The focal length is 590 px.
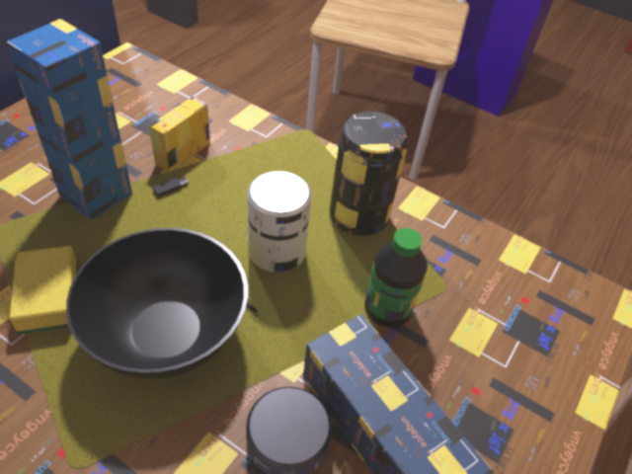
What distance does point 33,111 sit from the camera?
0.694 meters

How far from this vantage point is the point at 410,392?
0.579 meters

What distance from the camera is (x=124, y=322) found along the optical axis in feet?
2.217

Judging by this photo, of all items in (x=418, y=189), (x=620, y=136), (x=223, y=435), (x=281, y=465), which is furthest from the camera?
(x=620, y=136)

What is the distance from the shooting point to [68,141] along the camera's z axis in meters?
0.682

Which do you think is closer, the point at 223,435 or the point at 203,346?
the point at 223,435

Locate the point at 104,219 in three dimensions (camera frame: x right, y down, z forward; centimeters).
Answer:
(-28.0, -2.3, 78.4)

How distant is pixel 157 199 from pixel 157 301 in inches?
6.86

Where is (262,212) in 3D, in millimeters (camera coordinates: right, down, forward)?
(-61, -27, 670)

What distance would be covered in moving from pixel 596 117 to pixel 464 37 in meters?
0.654

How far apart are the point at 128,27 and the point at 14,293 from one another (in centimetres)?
216.9

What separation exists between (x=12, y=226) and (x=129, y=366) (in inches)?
11.11

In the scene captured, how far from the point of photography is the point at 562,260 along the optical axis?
2.629 feet

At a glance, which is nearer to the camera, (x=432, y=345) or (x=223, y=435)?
(x=223, y=435)

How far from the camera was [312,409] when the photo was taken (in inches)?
23.42

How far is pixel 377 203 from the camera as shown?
0.751 m

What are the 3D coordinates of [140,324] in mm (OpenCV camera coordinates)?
(-200, 100, 679)

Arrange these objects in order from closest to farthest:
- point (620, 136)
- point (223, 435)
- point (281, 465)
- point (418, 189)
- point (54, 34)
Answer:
point (281, 465) < point (223, 435) < point (54, 34) < point (418, 189) < point (620, 136)

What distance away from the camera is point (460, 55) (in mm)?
2256

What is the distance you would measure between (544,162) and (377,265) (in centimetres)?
172.0

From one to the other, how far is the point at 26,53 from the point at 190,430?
0.426 metres

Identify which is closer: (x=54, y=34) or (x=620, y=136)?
(x=54, y=34)

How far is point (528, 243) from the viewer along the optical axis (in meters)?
0.817
